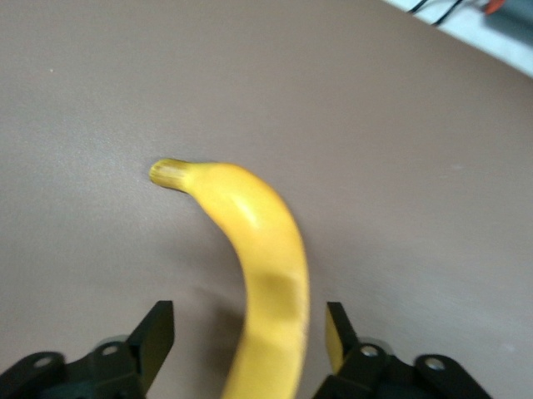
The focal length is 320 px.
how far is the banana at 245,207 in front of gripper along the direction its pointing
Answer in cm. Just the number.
1.7
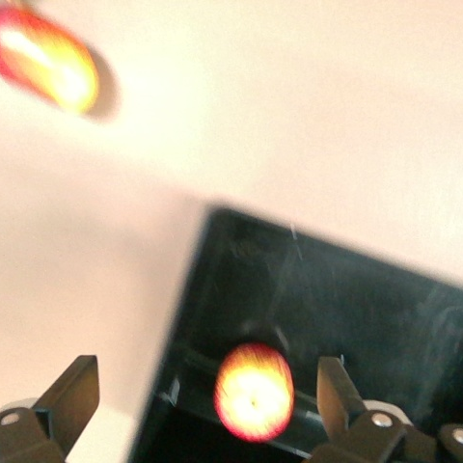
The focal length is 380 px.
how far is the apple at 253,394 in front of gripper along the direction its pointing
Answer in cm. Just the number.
13.9
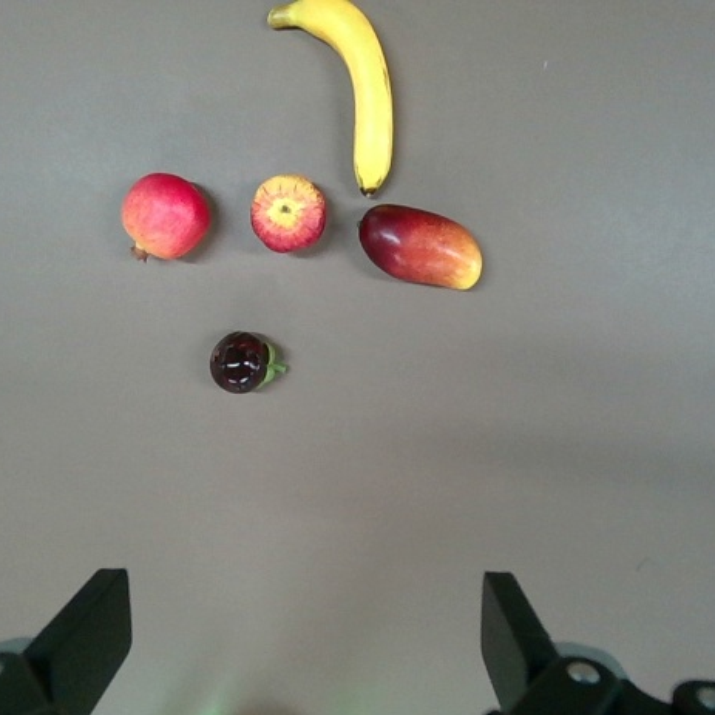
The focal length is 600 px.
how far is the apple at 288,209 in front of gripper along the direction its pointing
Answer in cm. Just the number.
39.2
